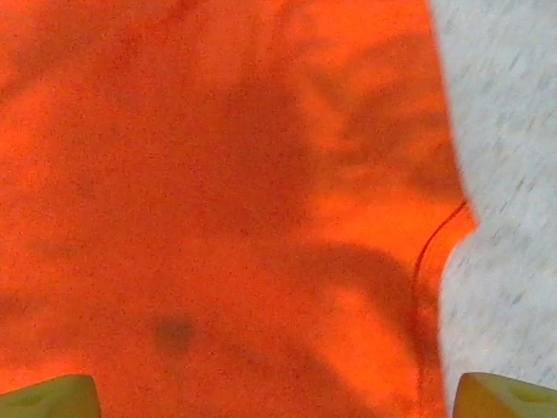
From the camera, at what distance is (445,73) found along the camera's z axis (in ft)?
0.943

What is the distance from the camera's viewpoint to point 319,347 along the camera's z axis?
0.788ft

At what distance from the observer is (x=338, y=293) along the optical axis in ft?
0.813

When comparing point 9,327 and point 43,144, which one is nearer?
point 9,327

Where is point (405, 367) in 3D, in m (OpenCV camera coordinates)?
(0.063, 0.079, 0.237)

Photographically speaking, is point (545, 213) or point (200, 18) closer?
point (545, 213)

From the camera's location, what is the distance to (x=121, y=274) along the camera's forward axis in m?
0.249

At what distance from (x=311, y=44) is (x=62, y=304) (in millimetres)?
203

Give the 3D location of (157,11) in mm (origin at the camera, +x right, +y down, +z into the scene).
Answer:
(-73, -120, 291)

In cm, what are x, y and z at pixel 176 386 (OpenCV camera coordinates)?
(-5.1, 8.9, 23.5)

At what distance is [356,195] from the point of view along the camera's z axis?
26.2 centimetres

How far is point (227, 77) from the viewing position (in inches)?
11.07

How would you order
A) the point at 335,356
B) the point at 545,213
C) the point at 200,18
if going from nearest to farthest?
the point at 335,356 < the point at 545,213 < the point at 200,18

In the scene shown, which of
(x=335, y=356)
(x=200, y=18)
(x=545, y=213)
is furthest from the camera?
(x=200, y=18)

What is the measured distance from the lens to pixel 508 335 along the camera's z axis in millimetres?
246

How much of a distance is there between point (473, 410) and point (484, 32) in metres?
0.271

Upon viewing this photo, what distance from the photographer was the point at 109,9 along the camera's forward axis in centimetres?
29.1

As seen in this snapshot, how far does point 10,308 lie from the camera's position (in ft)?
0.794

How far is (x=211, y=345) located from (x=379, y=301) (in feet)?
0.292

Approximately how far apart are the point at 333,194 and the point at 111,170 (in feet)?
0.405

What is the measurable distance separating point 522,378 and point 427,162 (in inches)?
4.80

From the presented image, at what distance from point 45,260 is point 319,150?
0.160 metres
